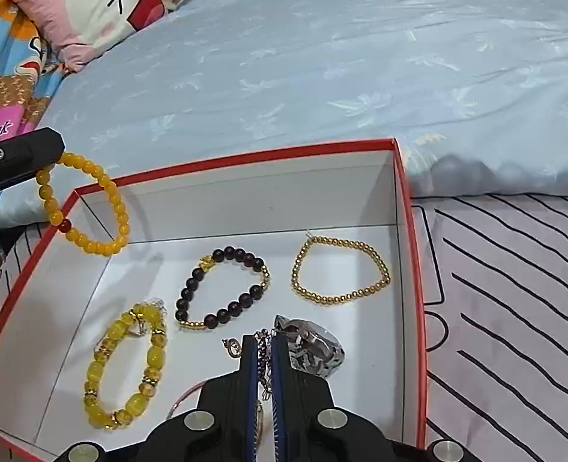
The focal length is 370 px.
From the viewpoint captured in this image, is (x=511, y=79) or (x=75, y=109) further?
(x=75, y=109)

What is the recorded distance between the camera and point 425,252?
214mm

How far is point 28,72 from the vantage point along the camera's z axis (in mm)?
528

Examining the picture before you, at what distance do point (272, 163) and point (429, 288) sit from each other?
0.376 ft

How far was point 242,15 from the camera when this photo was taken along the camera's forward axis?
58.9 centimetres

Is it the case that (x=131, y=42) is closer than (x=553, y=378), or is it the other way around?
(x=553, y=378)

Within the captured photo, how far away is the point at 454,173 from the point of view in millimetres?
219

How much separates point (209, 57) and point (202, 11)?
14.72 inches

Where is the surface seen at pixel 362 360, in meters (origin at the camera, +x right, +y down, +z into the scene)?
(0.041, 0.065, 0.179)

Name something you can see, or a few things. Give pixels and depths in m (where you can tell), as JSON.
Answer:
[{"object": "yellow bead bracelet", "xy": [81, 206]}, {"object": "red-rimmed white box", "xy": [406, 236], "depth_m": 0.155}, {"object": "light blue quilt", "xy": [413, 50], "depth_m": 0.339}, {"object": "thin chain necklace", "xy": [262, 367]}, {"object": "dark bead bracelet", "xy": [220, 289]}, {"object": "yellow stone bracelet", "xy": [134, 374]}]

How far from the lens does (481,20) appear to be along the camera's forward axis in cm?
38.3

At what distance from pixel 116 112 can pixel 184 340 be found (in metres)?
0.320

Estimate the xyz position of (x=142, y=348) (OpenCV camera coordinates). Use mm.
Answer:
(-89, 73, 214)

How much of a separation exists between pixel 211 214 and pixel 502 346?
19.8cm

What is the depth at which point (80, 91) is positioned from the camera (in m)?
0.539

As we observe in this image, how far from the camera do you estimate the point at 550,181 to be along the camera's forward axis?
20.1 cm

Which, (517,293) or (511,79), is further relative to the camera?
(511,79)

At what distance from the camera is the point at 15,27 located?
0.578 metres
